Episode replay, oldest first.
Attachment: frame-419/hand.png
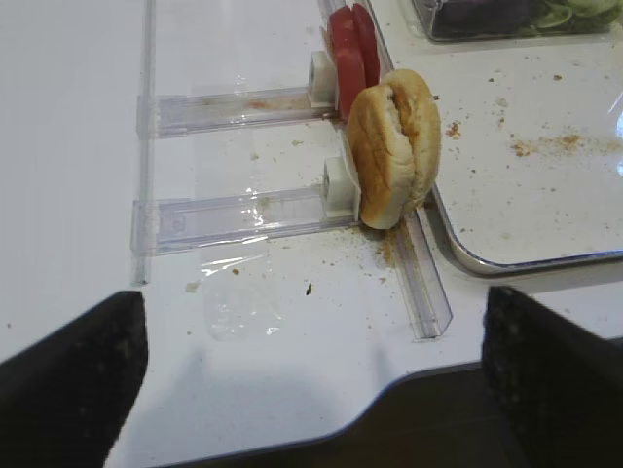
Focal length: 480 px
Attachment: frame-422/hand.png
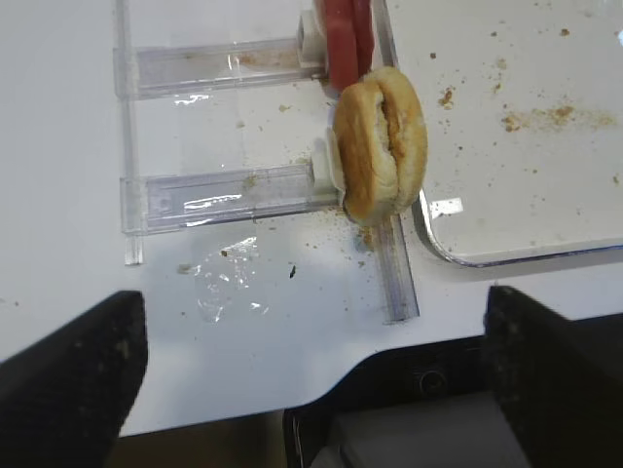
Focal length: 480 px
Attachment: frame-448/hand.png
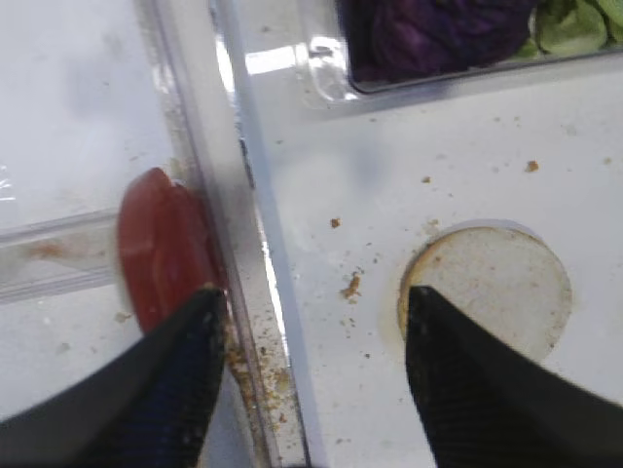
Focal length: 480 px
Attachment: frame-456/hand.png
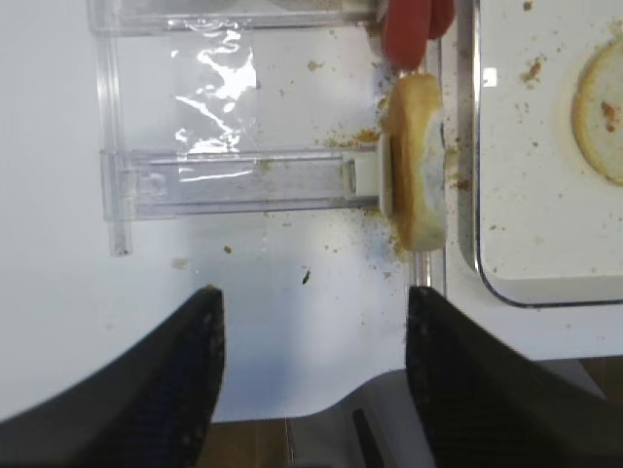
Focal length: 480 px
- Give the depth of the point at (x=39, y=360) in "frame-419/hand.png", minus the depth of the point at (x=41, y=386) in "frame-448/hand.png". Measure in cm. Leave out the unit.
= -17.1
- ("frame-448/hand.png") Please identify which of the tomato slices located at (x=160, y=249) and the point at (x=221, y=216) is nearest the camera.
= tomato slices located at (x=160, y=249)
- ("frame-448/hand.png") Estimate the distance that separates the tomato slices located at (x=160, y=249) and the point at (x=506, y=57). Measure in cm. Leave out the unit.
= 17.1
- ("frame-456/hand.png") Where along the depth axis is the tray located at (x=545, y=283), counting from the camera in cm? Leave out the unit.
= 27.7
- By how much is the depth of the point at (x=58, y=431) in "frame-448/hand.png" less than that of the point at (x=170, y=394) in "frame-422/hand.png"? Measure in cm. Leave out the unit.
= 24.0
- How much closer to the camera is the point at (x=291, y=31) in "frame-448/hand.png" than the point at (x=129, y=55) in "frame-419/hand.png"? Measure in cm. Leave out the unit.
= 18.5
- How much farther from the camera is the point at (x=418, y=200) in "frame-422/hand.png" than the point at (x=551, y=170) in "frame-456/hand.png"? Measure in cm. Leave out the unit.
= 6.4
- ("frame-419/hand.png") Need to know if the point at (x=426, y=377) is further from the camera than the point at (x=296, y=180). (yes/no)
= No.
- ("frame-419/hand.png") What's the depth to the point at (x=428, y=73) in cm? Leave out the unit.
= 40.8
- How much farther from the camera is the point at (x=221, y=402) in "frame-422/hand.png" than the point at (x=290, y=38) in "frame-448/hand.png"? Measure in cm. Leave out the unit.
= 6.9
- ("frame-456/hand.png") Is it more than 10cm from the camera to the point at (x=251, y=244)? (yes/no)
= Yes.
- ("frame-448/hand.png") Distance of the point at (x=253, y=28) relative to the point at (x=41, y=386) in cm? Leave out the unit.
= 21.5
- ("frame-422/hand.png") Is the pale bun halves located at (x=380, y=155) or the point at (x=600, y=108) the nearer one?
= pale bun halves located at (x=380, y=155)
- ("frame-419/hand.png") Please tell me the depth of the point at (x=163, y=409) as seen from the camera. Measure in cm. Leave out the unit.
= 25.9
